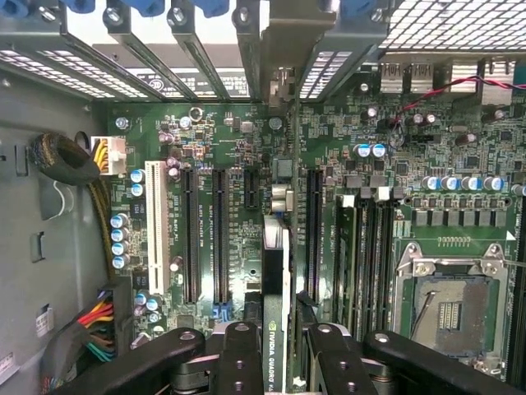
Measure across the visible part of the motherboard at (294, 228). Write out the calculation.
True size ≈ 27.1 cm
Edge pixels: (111, 222), (518, 237)
Size in the image = √((518 − 111)² + (237 − 222)²) = 407 px
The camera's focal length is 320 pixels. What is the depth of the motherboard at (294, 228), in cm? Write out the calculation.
Distance = focal length × true size ÷ size in the image = 320 × 27.1 ÷ 407 = 21.3 cm
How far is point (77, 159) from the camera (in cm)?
16.8
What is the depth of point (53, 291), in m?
0.17
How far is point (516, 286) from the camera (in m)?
0.22
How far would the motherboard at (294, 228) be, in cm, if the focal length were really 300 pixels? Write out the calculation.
Distance = focal length × true size ÷ size in the image = 300 × 27.1 ÷ 407 = 20.0 cm
